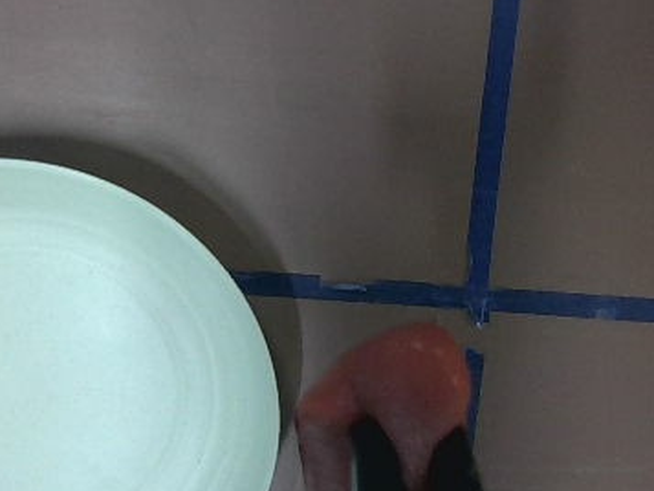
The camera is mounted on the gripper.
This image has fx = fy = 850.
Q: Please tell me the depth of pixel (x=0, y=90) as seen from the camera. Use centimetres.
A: Roughly 32.0 centimetres from the viewpoint.
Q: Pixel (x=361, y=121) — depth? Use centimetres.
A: Roughly 32.3 centimetres from the viewpoint.
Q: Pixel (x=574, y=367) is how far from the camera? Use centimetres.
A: About 35.0 centimetres from the camera.
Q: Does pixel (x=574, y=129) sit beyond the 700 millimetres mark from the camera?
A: No
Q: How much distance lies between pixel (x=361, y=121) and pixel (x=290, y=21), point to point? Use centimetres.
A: About 4.7 centimetres.
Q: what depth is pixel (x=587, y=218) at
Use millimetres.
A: Approximately 334 millimetres.
